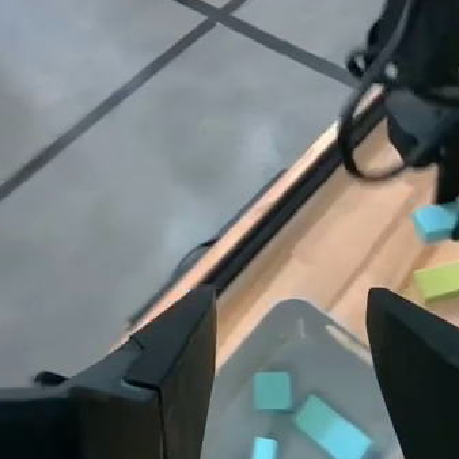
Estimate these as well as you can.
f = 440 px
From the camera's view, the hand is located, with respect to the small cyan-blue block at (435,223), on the left.
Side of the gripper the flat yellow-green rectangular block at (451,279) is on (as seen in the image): right
